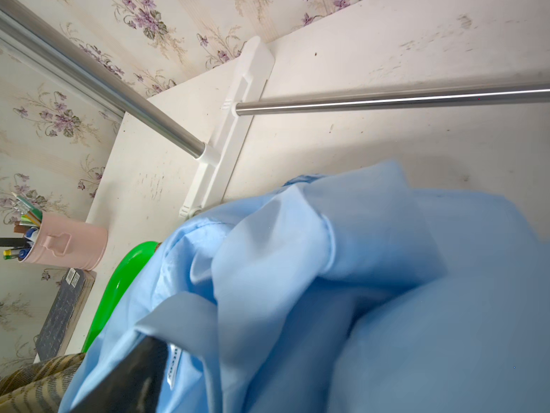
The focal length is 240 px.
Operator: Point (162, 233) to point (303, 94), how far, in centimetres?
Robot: 30.7 cm
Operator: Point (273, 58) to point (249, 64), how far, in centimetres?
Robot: 5.5 cm
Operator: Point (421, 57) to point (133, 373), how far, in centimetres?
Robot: 34.2 cm
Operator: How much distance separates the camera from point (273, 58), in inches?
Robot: 15.3 in
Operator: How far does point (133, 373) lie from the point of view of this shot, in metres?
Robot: 0.066 m
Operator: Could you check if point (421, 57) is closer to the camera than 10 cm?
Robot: Nope
